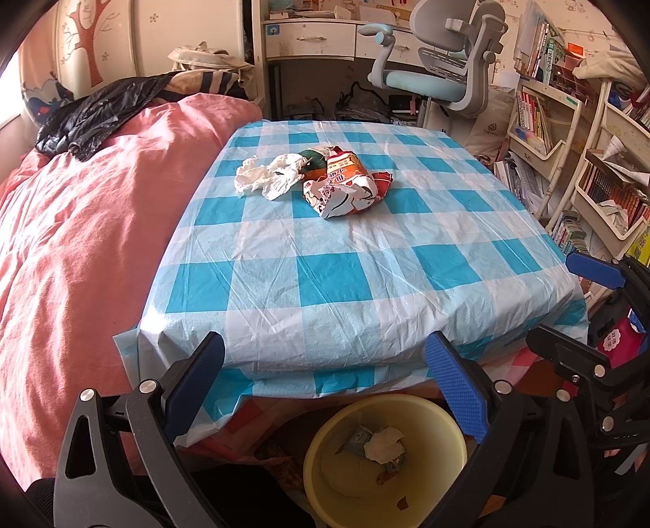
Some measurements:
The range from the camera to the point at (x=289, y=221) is 25.4 cm.
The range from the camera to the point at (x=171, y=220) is 25.8 cm.
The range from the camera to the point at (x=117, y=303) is 16.7 cm.
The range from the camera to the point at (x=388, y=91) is 140.3 cm.
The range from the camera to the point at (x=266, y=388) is 19.4 cm.
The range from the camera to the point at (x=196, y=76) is 51.5 cm.
